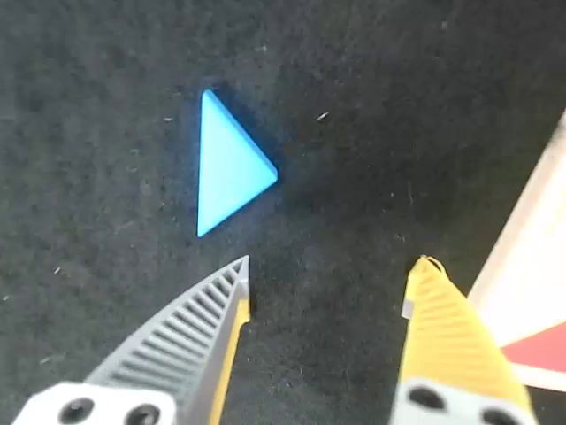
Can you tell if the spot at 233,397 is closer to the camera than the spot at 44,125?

nope

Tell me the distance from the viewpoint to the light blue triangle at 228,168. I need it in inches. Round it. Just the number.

5

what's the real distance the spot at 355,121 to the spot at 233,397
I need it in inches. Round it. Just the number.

5

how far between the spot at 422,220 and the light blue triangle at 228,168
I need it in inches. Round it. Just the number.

3

